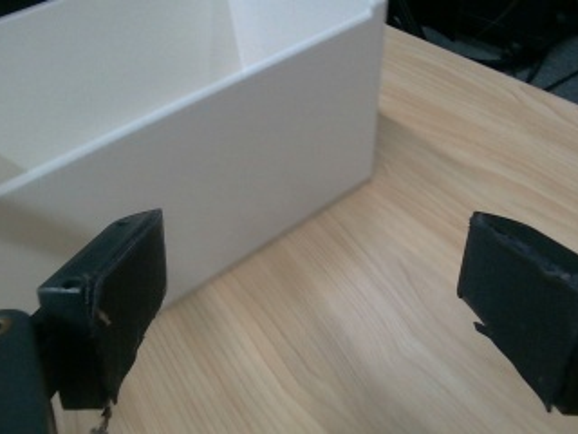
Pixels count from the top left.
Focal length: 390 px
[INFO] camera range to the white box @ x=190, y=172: 0.216 m
